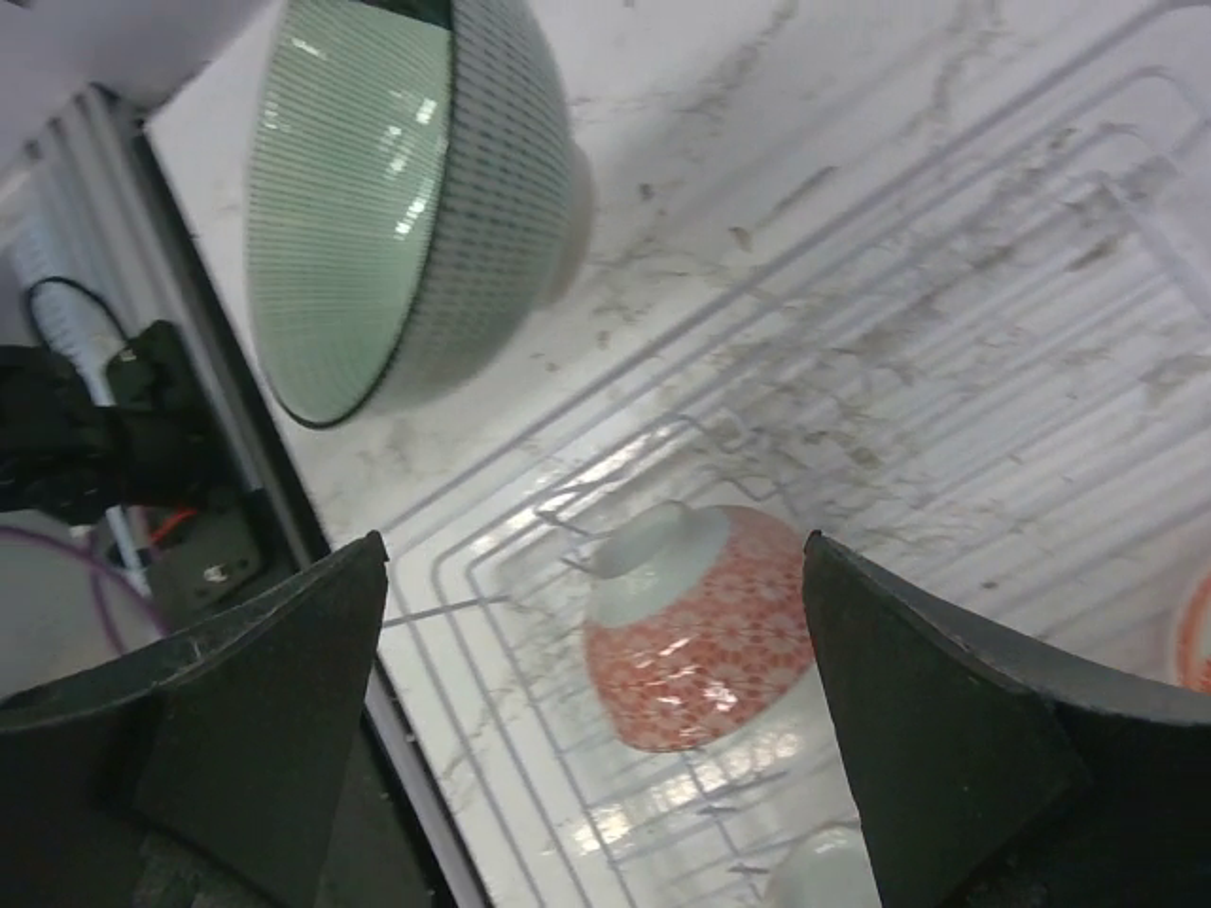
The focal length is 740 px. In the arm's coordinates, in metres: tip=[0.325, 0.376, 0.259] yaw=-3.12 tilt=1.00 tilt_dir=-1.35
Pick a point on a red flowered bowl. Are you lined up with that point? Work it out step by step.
Red flowered bowl: at (710, 613)
Spot straight below the gripper: (708, 546)
Offset right in the image ~ 0.001 m
Offset up in the image ~ -0.024 m
Image right, in the arm's axes = (cos(yaw), sin(yaw)) = (cos(-3.12), sin(-3.12)) = (-1.000, -0.022)
Image up, in the arm's axes = (-sin(yaw), cos(yaw)) = (0.022, -1.000)
Move = offset right * image right + offset up * image up = 0.001 * (-1.000, -0.022) + (-0.024) * (0.022, -1.000) = (-0.002, 0.024) m
New position = tip + move = (0.325, 0.376) + (-0.002, 0.024) = (0.323, 0.400) m
Distance to move = sqrt((-0.002)**2 + 0.024**2) = 0.024 m
Lined up (within 0.02 m)? 0.024 >= 0.02, so no
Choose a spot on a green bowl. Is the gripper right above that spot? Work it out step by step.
Green bowl: at (388, 190)
Spot straight below the gripper: (708, 546)
Offset right in the image ~ -0.060 m
Offset up in the image ~ 0.094 m
Image right, in the arm's axes = (cos(yaw), sin(yaw)) = (cos(-3.12), sin(-3.12)) = (-1.000, -0.022)
Image up, in the arm's axes = (-sin(yaw), cos(yaw)) = (0.022, -1.000)
Move = offset right * image right + offset up * image up = -0.060 * (-1.000, -0.022) + 0.094 * (0.022, -1.000) = (0.062, -0.093) m
New position = tip + move = (0.325, 0.376) + (0.062, -0.093) = (0.387, 0.283) m
Distance to move = sqrt(0.062**2 + (-0.093)**2) = 0.112 m
Lined up (within 0.02 m)? 0.112 >= 0.02, so no
